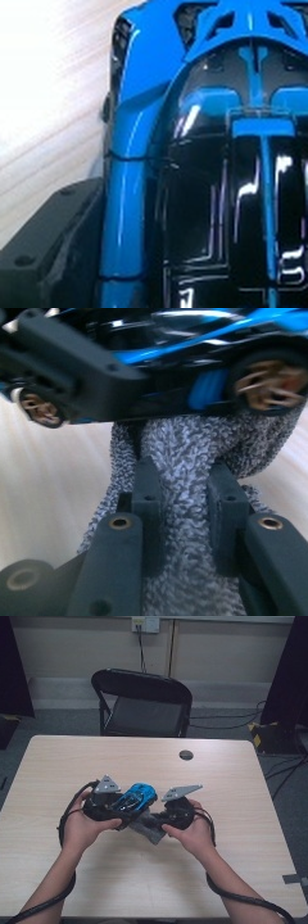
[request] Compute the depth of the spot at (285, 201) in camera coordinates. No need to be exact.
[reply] About 7 centimetres.
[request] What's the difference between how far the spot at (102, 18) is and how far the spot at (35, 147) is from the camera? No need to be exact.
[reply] About 7 centimetres.
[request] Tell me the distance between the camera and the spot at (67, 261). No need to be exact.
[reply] About 7 centimetres.
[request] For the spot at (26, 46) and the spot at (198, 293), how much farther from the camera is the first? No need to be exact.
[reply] About 22 centimetres.
